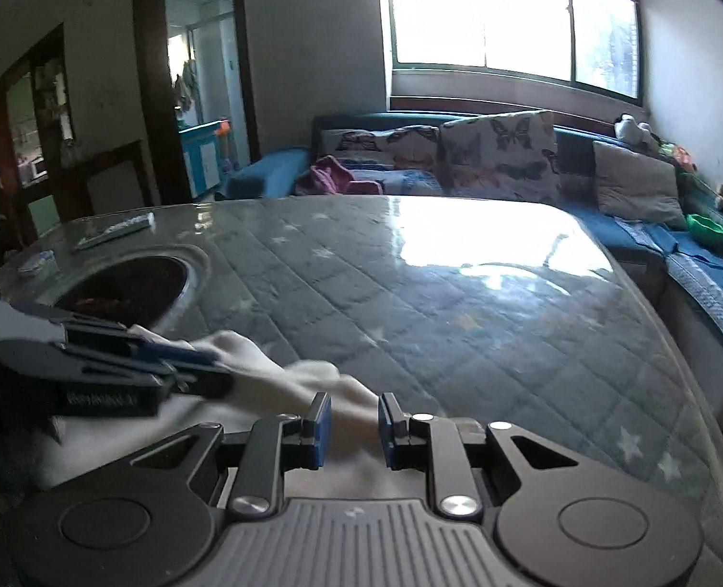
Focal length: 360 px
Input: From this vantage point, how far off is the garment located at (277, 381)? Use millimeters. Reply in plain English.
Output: 208 millimeters or so.
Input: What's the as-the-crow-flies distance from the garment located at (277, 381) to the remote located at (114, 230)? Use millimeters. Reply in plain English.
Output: I get 555 millimeters.
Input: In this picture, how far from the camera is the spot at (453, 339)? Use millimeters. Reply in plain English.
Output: Approximately 270 millimeters.
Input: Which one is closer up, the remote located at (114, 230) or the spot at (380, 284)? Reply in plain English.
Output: Pretty sure it's the spot at (380, 284).
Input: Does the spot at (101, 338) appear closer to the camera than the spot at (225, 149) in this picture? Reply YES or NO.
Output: YES
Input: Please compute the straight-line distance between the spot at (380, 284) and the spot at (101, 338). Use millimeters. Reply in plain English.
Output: Approximately 246 millimeters.
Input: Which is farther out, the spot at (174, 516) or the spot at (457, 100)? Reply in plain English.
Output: It would be the spot at (457, 100).
